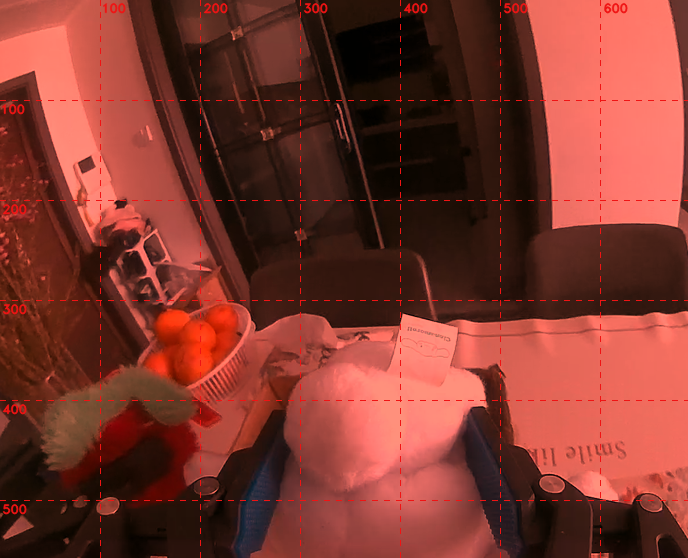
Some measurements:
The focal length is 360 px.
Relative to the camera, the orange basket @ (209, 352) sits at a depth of 55 cm.
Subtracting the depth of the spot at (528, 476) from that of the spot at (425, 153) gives 291 cm.
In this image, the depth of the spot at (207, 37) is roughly 128 cm.
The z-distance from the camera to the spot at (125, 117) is 146 cm.
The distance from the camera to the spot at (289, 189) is 162 cm.
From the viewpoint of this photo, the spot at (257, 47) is 127 cm away.
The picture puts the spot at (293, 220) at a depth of 170 cm.
